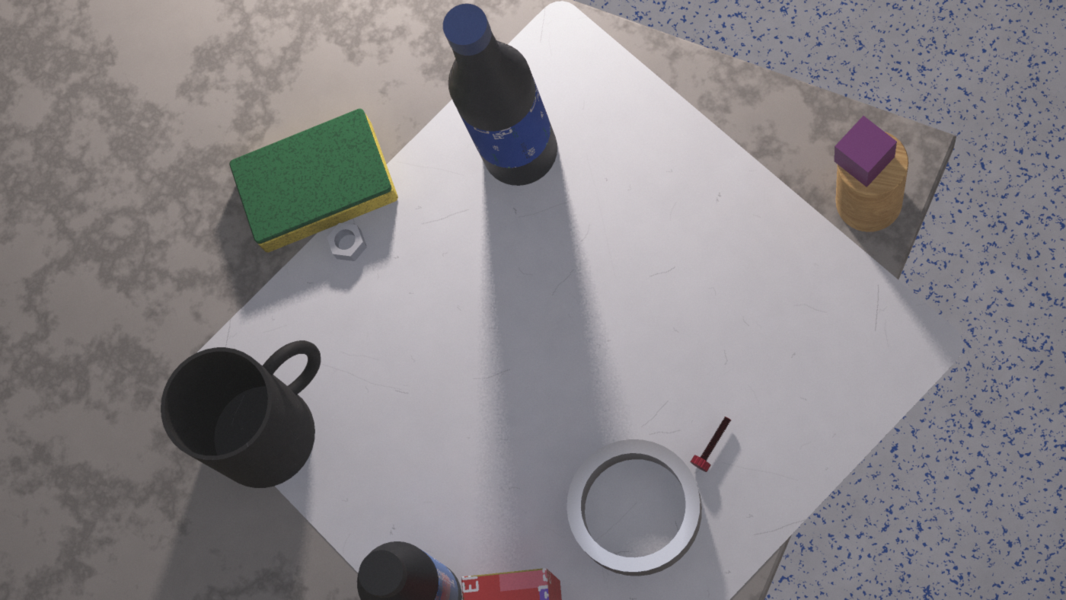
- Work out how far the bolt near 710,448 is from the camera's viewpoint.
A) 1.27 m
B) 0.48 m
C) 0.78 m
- A
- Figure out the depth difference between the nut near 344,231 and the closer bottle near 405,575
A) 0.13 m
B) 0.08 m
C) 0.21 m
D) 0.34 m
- C
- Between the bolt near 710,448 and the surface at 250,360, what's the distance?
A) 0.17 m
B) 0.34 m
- B
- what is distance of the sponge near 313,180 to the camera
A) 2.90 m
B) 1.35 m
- B
